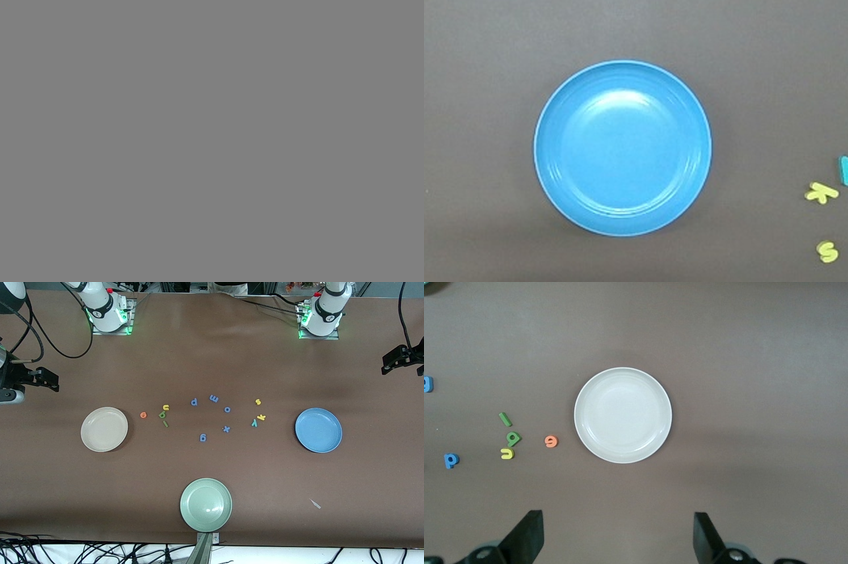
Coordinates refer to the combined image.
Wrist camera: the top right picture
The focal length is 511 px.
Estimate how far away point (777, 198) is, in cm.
60.0
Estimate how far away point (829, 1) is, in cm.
56.6
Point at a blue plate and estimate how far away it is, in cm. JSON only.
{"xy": [622, 150], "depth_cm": 58.5}
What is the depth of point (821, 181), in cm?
59.7
